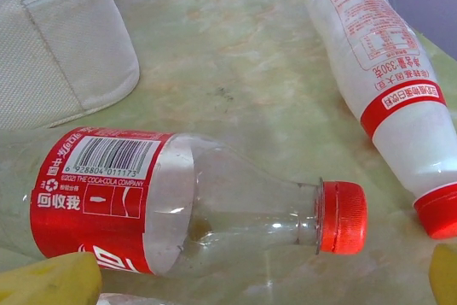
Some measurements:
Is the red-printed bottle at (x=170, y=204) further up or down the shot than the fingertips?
In the shot, the red-printed bottle at (x=170, y=204) appears further up.

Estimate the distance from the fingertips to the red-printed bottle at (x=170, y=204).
Around 47 mm to the red-printed bottle at (x=170, y=204).

